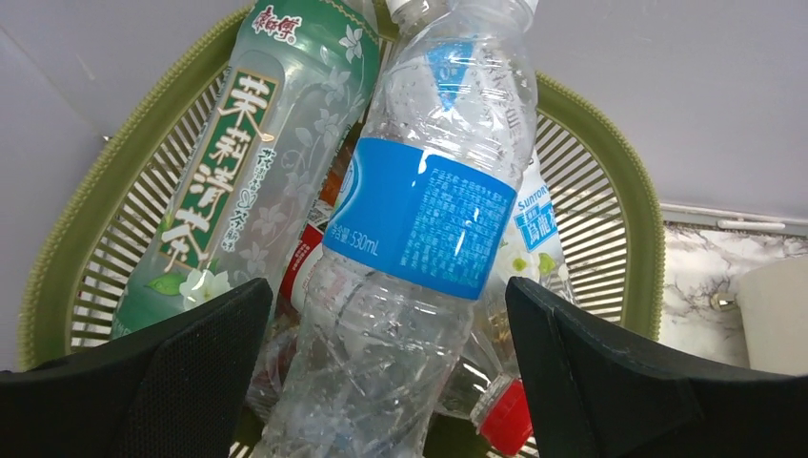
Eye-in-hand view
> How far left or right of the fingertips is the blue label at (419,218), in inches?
Right by 0.4 inches.
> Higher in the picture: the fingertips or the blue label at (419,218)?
The blue label at (419,218).
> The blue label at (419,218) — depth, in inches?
Approx. 4.9 inches.
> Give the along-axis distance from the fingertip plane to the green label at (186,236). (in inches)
Approx. 1.0 inches.
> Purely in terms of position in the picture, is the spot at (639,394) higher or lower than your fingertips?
Lower.
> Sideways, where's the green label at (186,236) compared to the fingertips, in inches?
Left by 3.3 inches.
